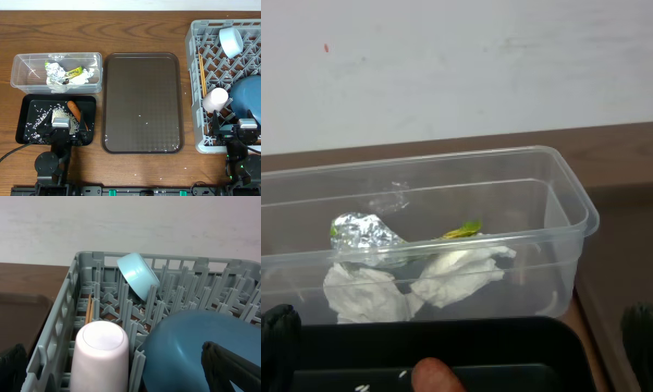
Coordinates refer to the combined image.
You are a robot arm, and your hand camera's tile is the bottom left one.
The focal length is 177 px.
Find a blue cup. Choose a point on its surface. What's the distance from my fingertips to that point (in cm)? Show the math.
Where the fingertips would meet: pixel (109, 357), depth ≈ 9.5 cm
Blue cup: pixel (138, 275), depth ≈ 35.6 cm
Ahead = object depth - fingertip depth = 35.6 - 9.5 = 26.1 cm
Right of the fingertips ≈ 5.8 cm
Down from the fingertips ≈ -7.1 cm
Distance = √(ahead² + right² + down²) = √(26.1² + 5.8² + (-7.1)²) = 27.7 cm
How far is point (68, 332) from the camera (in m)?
0.299
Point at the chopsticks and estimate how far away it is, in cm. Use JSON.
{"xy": [89, 310], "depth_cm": 37.1}
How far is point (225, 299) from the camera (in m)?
0.423
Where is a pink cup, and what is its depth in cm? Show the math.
Location: (100, 354)
Edge pixels: (73, 356), (128, 356)
Size in pixels = 128 - 73 = 55 px
Real size ≈ 5.8 cm
Distance = focal length × real size / size in pixels = 177 × 5.8 / 55 = 18.7 cm
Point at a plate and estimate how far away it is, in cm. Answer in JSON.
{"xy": [183, 340], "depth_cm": 20.1}
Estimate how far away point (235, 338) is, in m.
0.204
